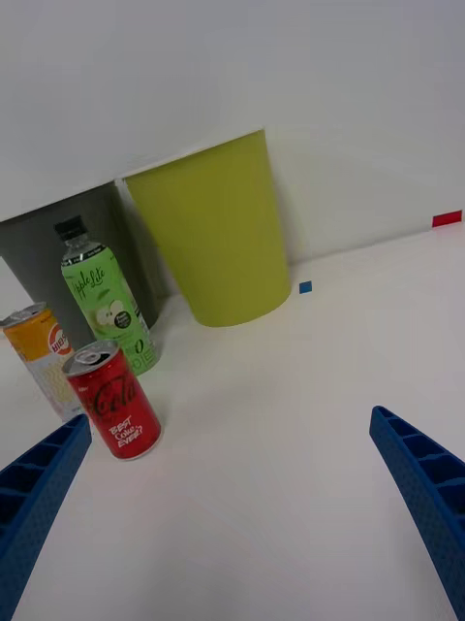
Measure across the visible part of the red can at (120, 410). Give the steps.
True size ≈ 11.3 cm
Opposite edges: (84, 346), (145, 452)
Size in the image = √((145 − 84)² + (452 − 346)²) = 122 px
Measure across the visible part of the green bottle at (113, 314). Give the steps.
True size ≈ 20.2 cm
Opposite edges: (66, 221), (142, 372)
Size in the image = √((142 − 66)² + (372 − 221)²) = 169 px
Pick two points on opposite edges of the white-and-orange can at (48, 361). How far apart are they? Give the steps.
True size ≈ 4.8 cm
Opposite edges: (31, 372), (70, 348)
Size in the image = √((70 − 31)² + (372 − 348)²) = 46 px
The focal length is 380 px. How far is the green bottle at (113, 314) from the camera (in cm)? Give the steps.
Distance from the camera = focal length × true size ÷ size in the image = 380 × 20.2 ÷ 169 = 45.4 cm
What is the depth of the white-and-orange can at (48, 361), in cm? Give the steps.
Distance from the camera = focal length × true size ÷ size in the image = 380 × 4.8 ÷ 46 = 39.7 cm
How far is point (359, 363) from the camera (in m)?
0.377
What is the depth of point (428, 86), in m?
0.530
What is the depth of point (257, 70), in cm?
53.6
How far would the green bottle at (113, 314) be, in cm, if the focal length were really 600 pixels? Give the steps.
Distance from the camera = focal length × true size ÷ size in the image = 600 × 20.2 ÷ 169 = 71.7 cm
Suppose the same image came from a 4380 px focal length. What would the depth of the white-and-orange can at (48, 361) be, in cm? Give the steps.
Distance from the camera = focal length × true size ÷ size in the image = 4380 × 4.8 ÷ 46 = 457.0 cm
